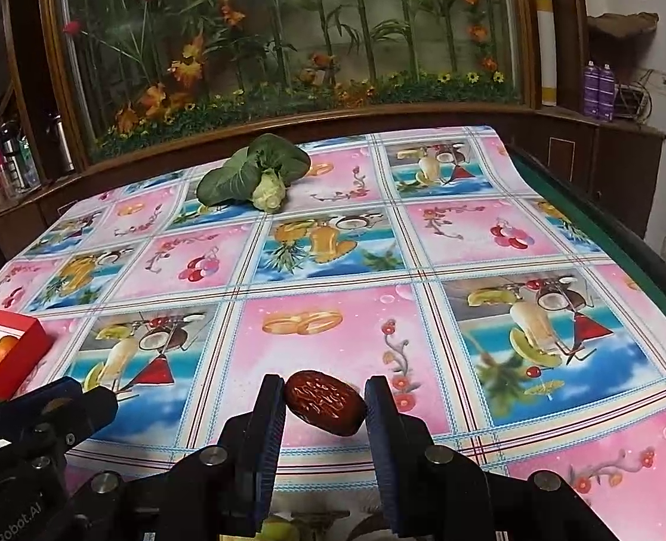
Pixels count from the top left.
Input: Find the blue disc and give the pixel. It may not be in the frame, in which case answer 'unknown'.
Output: unknown
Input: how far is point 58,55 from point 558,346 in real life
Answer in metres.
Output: 1.748
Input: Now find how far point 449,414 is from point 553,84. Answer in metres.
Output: 1.561
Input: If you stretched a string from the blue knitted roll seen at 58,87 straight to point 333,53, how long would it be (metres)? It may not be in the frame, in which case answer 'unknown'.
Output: unknown
